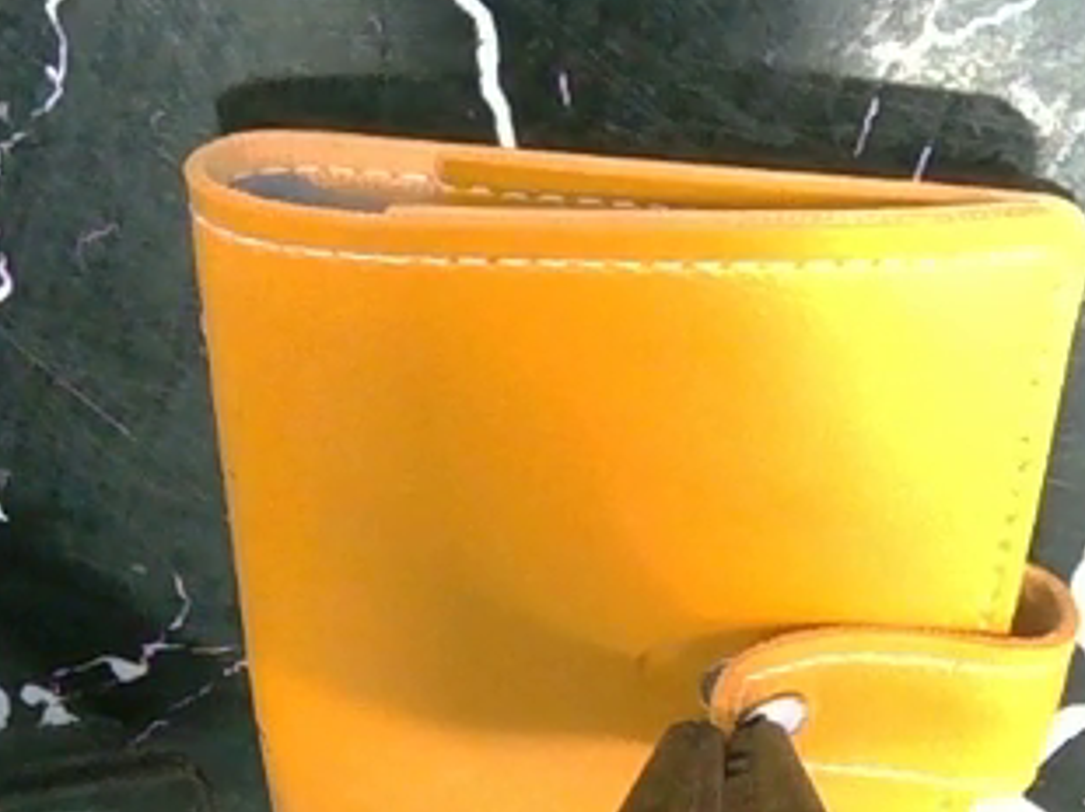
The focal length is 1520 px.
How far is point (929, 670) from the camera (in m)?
0.15
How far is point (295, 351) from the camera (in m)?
0.13
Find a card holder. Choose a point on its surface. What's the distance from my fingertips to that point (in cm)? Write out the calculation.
Where the fingertips would meet: pixel (721, 749), depth ≈ 14.9 cm
Card holder: pixel (642, 397), depth ≈ 13.2 cm
Forward = object depth − fingertip depth = 13.2 − 14.9 = -1.7 cm
Right of the fingertips ≈ -0.7 cm
Down from the fingertips ≈ -3.3 cm
Total distance = √(forward² + right² + down²) = √((-1.7)² + (-0.7)² + (-3.3)²) = 3.8 cm
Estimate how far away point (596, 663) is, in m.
0.15
